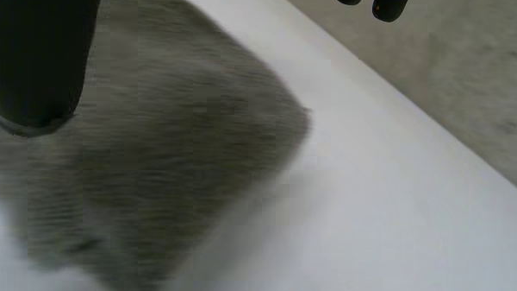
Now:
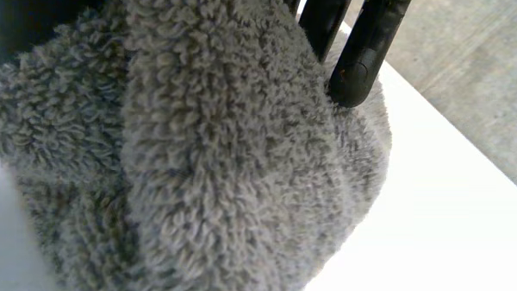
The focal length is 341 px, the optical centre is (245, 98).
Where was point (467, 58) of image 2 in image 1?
[422, 46]
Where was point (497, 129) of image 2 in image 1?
[454, 105]
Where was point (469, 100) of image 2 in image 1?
[428, 83]
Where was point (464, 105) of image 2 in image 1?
[425, 88]
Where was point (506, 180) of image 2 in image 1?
[461, 149]
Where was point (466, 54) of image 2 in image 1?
[421, 43]
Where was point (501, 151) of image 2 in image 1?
[458, 124]
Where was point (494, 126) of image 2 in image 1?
[451, 103]
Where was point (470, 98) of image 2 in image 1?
[429, 80]
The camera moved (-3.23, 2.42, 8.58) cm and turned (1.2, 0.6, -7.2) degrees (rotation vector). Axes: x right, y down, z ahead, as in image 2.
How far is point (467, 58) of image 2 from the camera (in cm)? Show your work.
In image 1: (422, 46)
Lens distortion: small
Corrected for the turn = (422, 46) rotated by (-1.2, -0.6, 7.2) degrees = (422, 76)
Parallax in x = 422 - 467 = -45 px
Pixels from centre = 422 - 245 = 177 px
Depth = (focal length * move right - pixels from centre * move ahead) / parallax = (341 * (-3.23) - 177 * 8.58) / (-45) = (-1101.43 - 1518.66) / (-45) = -2620.09 / (-45) = 58.2 cm
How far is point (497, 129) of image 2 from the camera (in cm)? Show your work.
In image 1: (454, 105)
Lens distortion: small
Corrected for the turn = (454, 105) rotated by (-1.2, -0.6, 7.2) degrees = (446, 138)
Parallax in x = 446 - 497 = -51 px
Pixels from centre = 446 - 245 = 201 px
Depth = (focal length * move right - pixels from centre * move ahead) / parallax = (341 * (-3.23) - 201 * 8.58) / (-51) = (-1101.43 - 1724.58) / (-51) = -2826.01 / (-51) = 55.4 cm
